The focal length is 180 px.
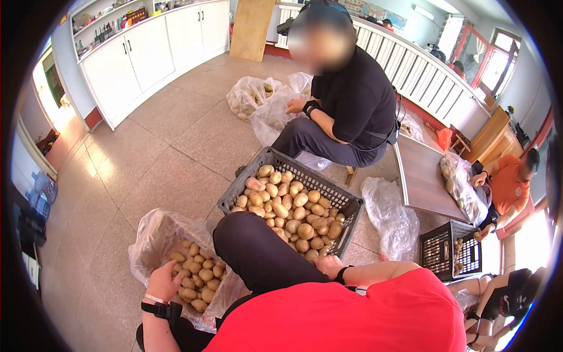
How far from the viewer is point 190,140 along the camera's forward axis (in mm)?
1087

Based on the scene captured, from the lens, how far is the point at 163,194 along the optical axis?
86.2 cm

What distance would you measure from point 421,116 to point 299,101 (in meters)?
1.736

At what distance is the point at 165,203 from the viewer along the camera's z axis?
83.2 cm

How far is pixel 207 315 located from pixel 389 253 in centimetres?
88.2

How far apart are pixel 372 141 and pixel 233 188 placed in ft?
1.964

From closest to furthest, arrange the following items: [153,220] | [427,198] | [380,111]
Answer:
[380,111], [153,220], [427,198]

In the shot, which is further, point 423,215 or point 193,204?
point 423,215

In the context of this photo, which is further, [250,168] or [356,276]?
[250,168]

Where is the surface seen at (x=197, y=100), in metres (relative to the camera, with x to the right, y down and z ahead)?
(-0.756, -0.674, 1.306)

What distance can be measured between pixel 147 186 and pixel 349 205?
1.138 m

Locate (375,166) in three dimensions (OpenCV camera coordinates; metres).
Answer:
(0.623, -0.091, 1.135)

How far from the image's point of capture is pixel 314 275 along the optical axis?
0.431 meters

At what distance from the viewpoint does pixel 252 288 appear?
388 millimetres

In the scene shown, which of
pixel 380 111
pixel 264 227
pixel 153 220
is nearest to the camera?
pixel 264 227

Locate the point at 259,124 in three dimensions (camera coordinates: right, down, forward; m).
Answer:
(-0.149, -0.322, 1.011)

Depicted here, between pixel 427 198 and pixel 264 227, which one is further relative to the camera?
pixel 427 198

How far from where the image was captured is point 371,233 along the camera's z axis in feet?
2.935

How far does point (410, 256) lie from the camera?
2.687 ft

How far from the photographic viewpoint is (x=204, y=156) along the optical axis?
1035 millimetres

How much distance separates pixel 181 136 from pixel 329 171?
103.4cm

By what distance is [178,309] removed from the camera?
281 mm

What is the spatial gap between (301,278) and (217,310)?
14.34 inches
